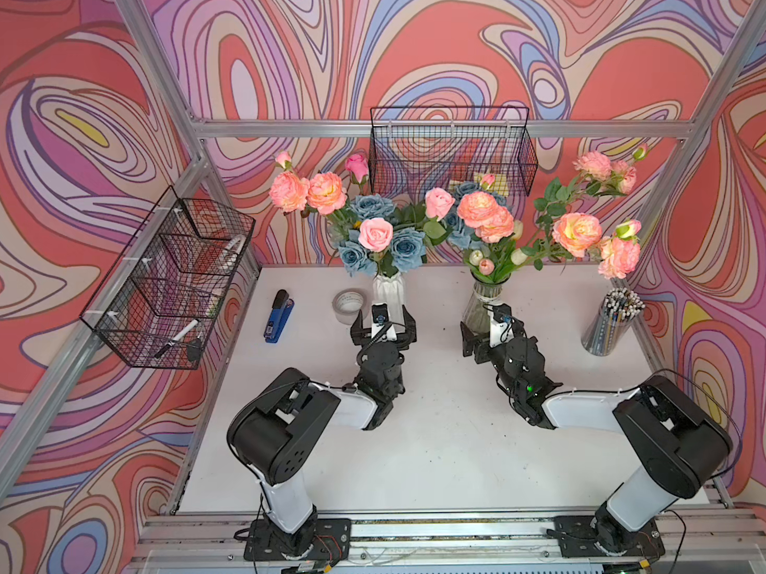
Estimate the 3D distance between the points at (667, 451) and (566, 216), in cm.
37.3
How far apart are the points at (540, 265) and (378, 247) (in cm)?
34.3
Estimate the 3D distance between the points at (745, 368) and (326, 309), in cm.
100.3
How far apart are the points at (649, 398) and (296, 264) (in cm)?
106.5
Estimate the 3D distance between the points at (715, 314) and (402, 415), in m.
0.758
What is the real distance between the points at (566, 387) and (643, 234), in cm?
74.5
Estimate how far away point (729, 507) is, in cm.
83.4
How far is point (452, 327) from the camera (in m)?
1.075
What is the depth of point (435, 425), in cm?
90.0
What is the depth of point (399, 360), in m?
0.694
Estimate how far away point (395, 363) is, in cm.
69.2
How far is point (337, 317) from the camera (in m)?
1.087
